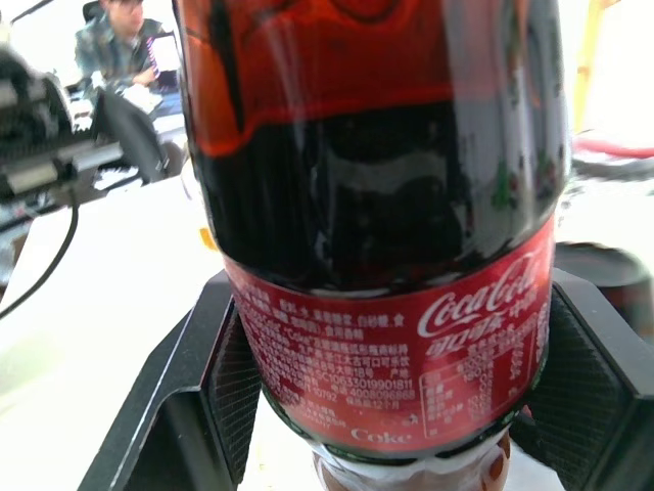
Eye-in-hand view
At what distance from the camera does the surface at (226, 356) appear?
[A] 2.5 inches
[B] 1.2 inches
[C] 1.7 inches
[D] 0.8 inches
A
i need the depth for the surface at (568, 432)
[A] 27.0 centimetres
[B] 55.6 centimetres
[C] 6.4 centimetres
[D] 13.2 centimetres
C
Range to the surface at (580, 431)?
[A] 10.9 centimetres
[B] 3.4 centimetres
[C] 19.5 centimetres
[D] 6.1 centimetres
D
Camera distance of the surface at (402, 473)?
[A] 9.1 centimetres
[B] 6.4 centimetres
B
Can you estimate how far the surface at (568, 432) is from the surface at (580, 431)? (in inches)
0.1 inches
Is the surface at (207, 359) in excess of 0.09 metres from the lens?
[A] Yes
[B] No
B
